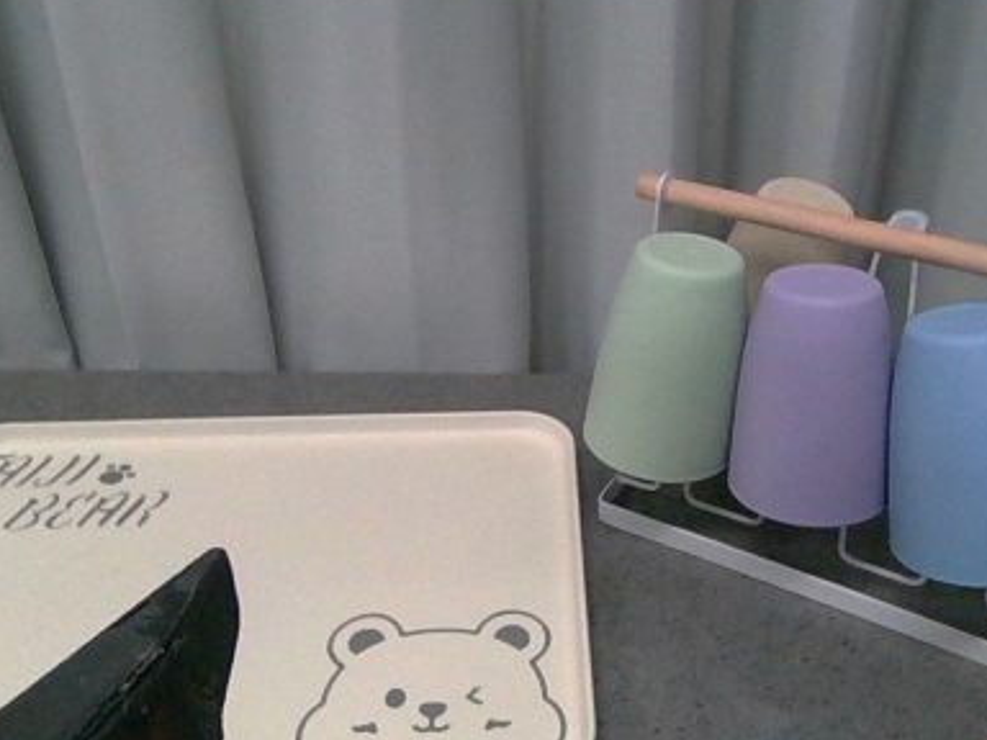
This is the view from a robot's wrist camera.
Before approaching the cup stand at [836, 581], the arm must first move one hundred thirty-one millimetres to the right and two hundred eighty-five millimetres down.
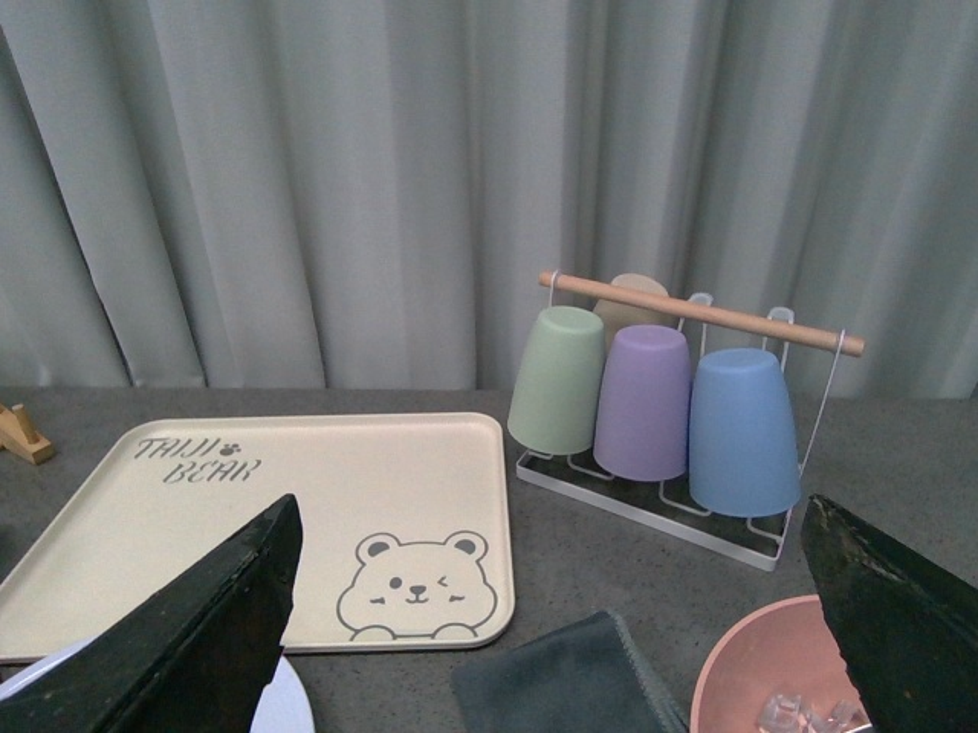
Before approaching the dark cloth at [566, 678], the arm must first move thirty-nine millimetres to the right and two hundred eighty-one millimetres down.
